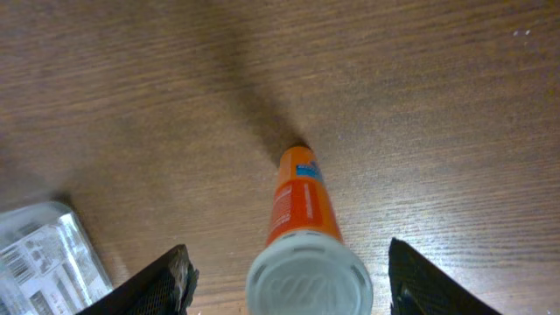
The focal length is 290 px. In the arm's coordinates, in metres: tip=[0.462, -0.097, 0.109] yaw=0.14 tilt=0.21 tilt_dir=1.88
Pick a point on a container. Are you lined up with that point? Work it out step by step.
Container: pixel (308, 278)
Going straight down, the gripper lands at: (276, 260)
Gap right in the image ≈ 0.009 m
Gap up in the image ≈ 0.008 m (measured parallel to the ground, though from here the point appears below the landing spot)
Image right, in the arm's axes = (cos(yaw), sin(yaw)) = (cos(0.14), sin(0.14)) = (0.990, 0.140)
Image up, in the arm's axes = (-sin(yaw), cos(yaw)) = (-0.140, 0.990)
Move = gap right · image right + gap up · image up = 0.009 · (0.990, 0.140) + 0.008 · (-0.140, 0.990) = (0.008, 0.009) m
Target = tip + move = (0.462, -0.097) + (0.008, 0.009) = (0.470, -0.088) m
Distance to move = √(0.008² + 0.009²) = 0.012 m
Lined up (within 0.02 m)? 0.012 < 0.02, so yes
